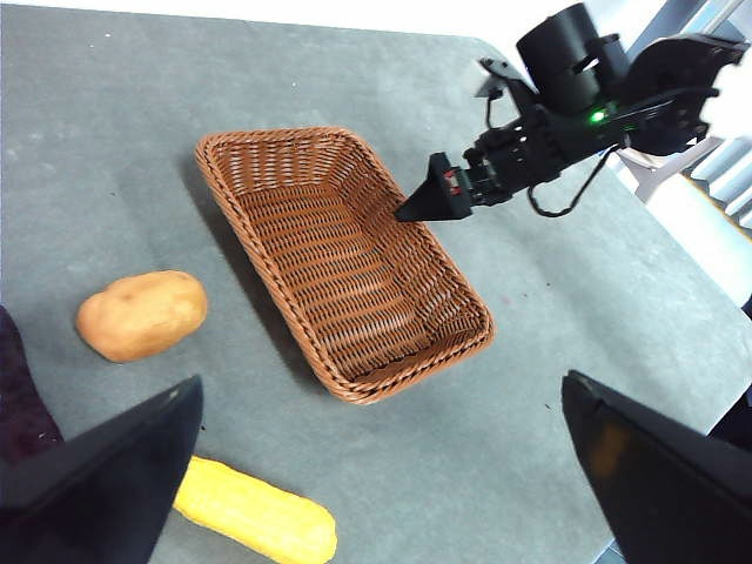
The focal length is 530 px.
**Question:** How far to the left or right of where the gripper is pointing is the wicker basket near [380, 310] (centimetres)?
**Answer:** Left 0.5 centimetres.

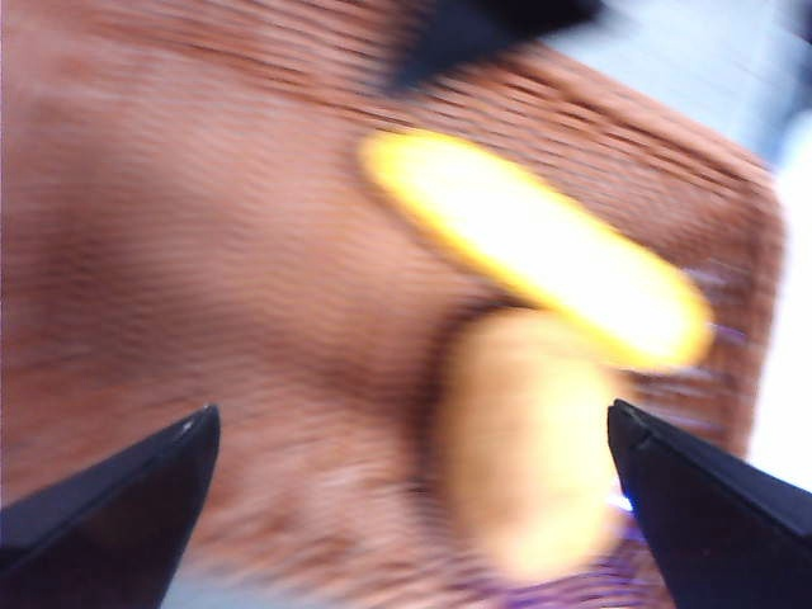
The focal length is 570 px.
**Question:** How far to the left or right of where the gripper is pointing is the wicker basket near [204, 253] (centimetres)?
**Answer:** Left 7.9 centimetres.

